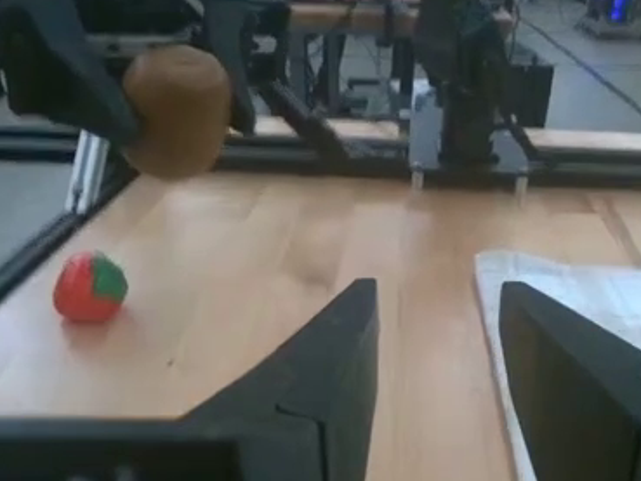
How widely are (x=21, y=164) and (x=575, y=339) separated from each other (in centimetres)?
67.7

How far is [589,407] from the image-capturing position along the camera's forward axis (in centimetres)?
6.8

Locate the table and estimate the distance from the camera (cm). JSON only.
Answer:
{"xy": [244, 263], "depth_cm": 45.8}

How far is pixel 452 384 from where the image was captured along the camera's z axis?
1.090 feet

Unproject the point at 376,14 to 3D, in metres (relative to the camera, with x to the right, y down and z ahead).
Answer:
(0.173, -0.698, 1.707)

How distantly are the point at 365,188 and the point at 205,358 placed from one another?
0.274 metres

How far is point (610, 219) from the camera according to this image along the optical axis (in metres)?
0.505

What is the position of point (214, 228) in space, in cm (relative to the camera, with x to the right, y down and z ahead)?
(-9.2, -1.1, 50.8)

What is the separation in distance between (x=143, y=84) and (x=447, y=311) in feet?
0.816

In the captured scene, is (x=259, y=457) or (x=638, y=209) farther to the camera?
(x=638, y=209)

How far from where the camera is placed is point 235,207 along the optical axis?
21.44 inches

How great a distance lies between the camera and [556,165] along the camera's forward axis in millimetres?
575

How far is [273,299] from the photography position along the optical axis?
41.4 cm

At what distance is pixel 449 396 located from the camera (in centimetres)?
32.4

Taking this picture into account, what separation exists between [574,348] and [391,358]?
286mm

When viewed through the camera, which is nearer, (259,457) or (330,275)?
(259,457)

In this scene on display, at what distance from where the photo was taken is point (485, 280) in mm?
406

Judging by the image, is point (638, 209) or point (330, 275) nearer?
point (330, 275)
